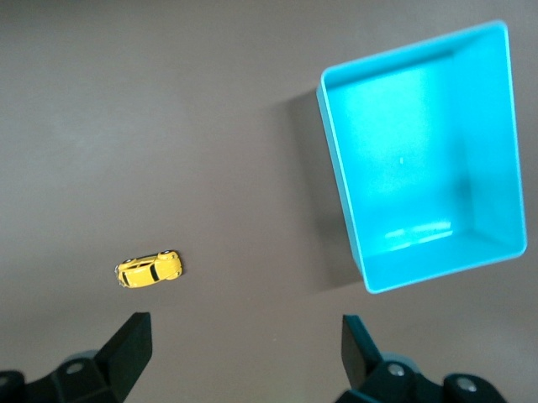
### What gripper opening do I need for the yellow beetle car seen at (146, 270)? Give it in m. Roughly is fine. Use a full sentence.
A grasp on the yellow beetle car seen at (146, 270) requires a jaw opening of about 0.05 meters.

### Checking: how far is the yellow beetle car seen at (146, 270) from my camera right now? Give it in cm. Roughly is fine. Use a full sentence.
The yellow beetle car seen at (146, 270) sits 54 centimeters from the camera.

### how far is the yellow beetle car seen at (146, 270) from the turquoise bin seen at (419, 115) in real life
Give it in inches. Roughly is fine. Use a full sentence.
In the real scene, the turquoise bin seen at (419, 115) and the yellow beetle car seen at (146, 270) are separated by 20 inches, point to point.

